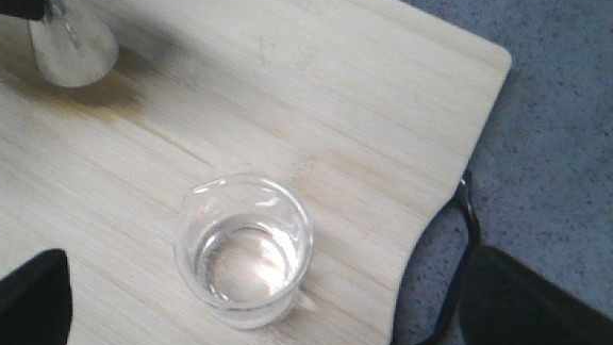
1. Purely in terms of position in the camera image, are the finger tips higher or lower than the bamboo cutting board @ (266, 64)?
The finger tips are lower in the camera image.
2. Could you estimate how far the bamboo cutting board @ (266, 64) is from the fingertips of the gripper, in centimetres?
The bamboo cutting board @ (266, 64) is located 18.7 cm from the end effector's fingertips.
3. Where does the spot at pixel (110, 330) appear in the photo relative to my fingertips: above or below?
In the photo, the spot at pixel (110, 330) is below the fingertips.
